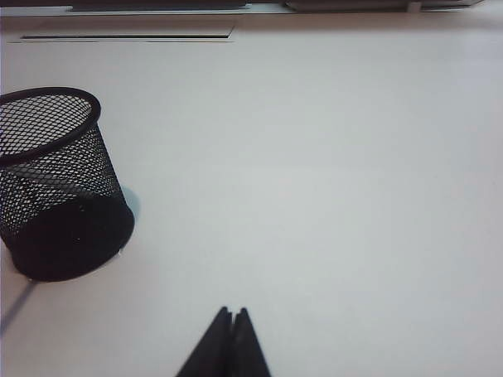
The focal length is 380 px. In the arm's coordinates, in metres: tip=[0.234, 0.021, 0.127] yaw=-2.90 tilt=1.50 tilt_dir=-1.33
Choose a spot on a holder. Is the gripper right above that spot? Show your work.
Holder: pixel (54, 187)
Going straight down, the gripper lands: below the image
Error right in the image ≈ -0.127 m
Error up in the image ≈ 0.125 m
Image right, in the arm's axes = (cos(yaw), sin(yaw)) = (cos(-2.90), sin(-2.90)) = (-0.971, -0.239)
Image up, in the arm's axes = (-sin(yaw), cos(yaw)) = (0.239, -0.971)
Move = error right × image right + error up × image up = -0.127 × (-0.971, -0.239) + 0.125 × (0.239, -0.971) = (0.153, -0.091) m
New position = tip + move = (0.234, 0.021) + (0.153, -0.091) = (0.387, -0.070) m
Distance to move = √(0.153² + (-0.091)²) = 0.178 m
Lined up (within 0.02 m)? 0.178 ≥ 0.02, so no
